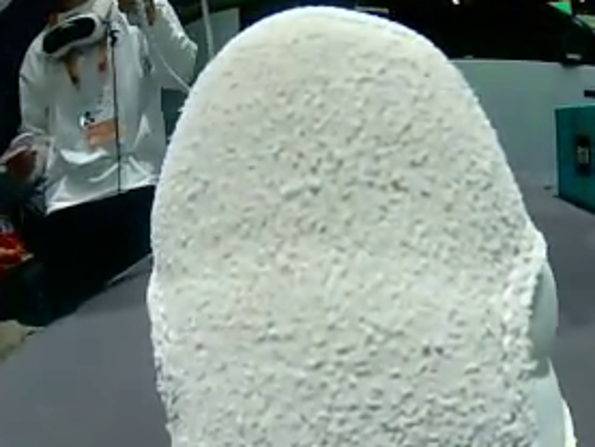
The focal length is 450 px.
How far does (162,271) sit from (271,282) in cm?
2.1

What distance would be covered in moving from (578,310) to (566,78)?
2.619m

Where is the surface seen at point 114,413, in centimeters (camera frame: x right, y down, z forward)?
(-10.5, 9.6, 22.1)

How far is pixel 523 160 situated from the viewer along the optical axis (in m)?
2.434

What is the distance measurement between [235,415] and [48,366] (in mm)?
326

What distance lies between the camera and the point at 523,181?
816 mm

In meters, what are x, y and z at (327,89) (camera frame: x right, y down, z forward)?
(0.004, -0.019, 0.063)

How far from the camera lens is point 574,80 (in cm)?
226.0

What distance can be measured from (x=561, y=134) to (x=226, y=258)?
657 millimetres

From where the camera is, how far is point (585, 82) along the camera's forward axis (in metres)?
2.247

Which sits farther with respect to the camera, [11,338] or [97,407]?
[11,338]

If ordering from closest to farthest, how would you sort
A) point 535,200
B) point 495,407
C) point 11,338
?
point 495,407
point 535,200
point 11,338

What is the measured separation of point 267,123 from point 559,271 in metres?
0.319

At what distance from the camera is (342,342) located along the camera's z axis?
56 millimetres

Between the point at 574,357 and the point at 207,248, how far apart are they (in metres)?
0.201

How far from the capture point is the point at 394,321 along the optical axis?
56 millimetres

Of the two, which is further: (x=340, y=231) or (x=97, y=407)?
(x=97, y=407)

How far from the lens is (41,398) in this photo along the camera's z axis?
0.257m

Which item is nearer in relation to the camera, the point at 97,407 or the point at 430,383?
the point at 430,383

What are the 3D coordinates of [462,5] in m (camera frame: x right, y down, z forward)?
(0.887, -1.344, 2.380)

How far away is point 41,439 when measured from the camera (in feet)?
0.671

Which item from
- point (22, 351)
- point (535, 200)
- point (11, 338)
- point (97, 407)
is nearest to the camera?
point (97, 407)

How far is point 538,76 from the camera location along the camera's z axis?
230.0 cm
